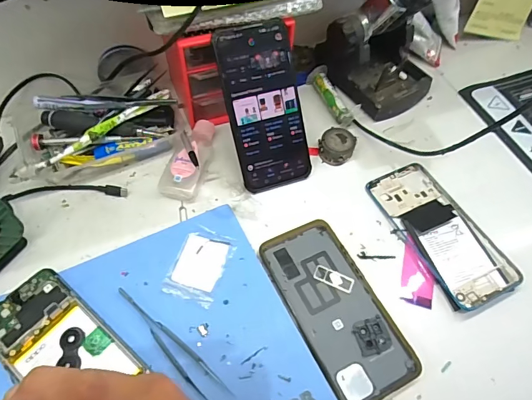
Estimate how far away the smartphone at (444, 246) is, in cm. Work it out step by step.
Edges: (392, 170), (492, 300)
True span across the view ≈ 17.0 cm
Span in pixels = √((492 − 392)² + (300 − 170)²) = 164 px
Focal length ≈ 400 px
Distance = focal length × true span / span in pixels = 400 × 17.0 / 164 = 41.5 cm
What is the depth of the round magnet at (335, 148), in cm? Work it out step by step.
Edges: (318, 143), (356, 143)
True span across the view ≈ 4.4 cm
Span in pixels = 356 − 318 = 38 px
Distance = focal length × true span / span in pixels = 400 × 4.4 / 38 = 46.3 cm
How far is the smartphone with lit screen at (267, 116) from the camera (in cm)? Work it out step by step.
Edges: (247, 25), (281, 186)
True span across the view ≈ 17.0 cm
Span in pixels = √((281 − 247)² + (186 − 25)²) = 165 px
Distance = focal length × true span / span in pixels = 400 × 17.0 / 165 = 41.2 cm
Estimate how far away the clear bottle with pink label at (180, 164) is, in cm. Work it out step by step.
Edges: (204, 119), (172, 198)
True span across the view ≈ 9.5 cm
Span in pixels = √((204 − 172)² + (198 − 119)²) = 85 px
Distance = focal length × true span / span in pixels = 400 × 9.5 / 85 = 44.7 cm
